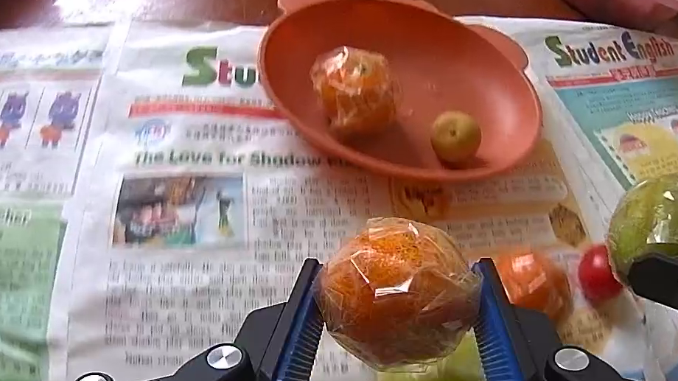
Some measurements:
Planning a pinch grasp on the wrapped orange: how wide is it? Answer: approx. 38 millimetres
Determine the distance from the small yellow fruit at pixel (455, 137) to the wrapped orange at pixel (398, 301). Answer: approx. 136 millimetres
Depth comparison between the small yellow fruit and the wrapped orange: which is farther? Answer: the small yellow fruit
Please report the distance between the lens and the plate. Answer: approx. 272 millimetres
